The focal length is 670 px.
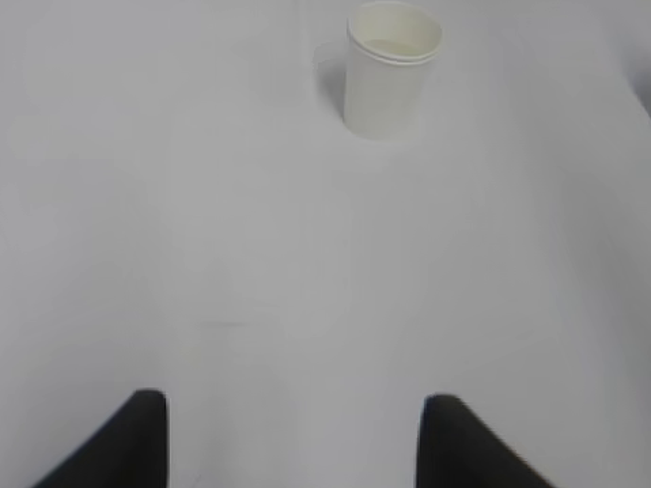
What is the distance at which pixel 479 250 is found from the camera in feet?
1.546

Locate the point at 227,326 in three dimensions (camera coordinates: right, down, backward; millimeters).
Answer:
(-60, 51, -407)

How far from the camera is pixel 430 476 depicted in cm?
11.1

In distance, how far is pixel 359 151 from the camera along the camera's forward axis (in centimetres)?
52.5

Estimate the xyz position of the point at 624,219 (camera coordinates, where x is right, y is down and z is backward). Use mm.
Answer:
(219, -18, -508)

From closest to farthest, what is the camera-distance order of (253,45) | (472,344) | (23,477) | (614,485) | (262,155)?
1. (23,477)
2. (614,485)
3. (472,344)
4. (262,155)
5. (253,45)

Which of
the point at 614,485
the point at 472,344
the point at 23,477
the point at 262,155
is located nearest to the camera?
the point at 23,477

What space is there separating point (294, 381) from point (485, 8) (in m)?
0.469

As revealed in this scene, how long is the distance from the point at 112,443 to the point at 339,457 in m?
0.280

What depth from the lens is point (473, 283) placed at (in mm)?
452

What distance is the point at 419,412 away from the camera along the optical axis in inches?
15.12

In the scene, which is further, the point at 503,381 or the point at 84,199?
the point at 84,199

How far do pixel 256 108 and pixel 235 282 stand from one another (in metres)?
0.179

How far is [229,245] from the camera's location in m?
0.448

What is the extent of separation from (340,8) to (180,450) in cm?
46.5

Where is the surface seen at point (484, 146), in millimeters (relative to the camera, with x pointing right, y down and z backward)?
(127, -78, -546)

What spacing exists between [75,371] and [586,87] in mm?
492

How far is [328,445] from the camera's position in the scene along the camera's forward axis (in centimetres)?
36.5

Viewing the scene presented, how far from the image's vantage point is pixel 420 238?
1.550ft

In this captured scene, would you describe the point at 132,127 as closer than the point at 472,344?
No

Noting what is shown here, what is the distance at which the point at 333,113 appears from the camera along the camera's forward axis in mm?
553

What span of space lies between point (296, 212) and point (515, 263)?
0.155 metres

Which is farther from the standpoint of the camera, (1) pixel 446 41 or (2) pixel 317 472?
(1) pixel 446 41
